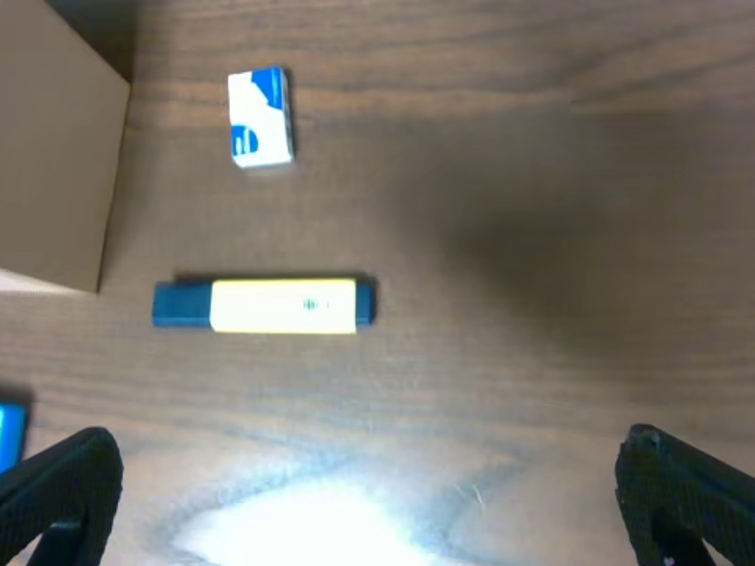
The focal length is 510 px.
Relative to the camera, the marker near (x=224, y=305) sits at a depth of 0.262 meters.
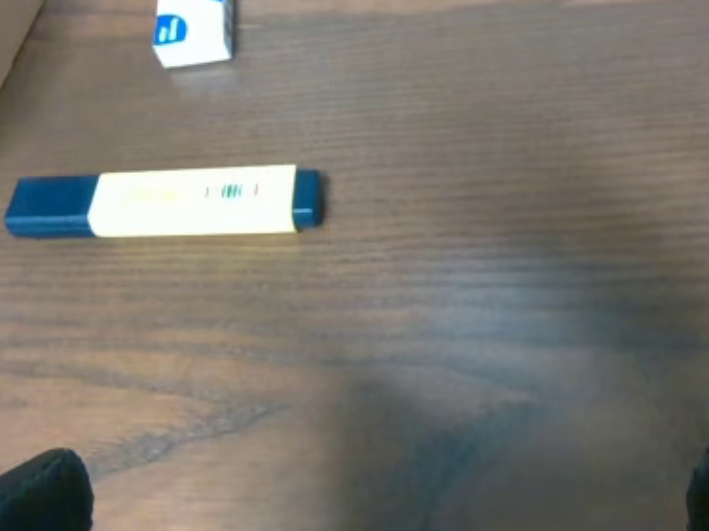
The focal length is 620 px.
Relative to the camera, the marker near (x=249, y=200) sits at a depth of 0.219 meters.
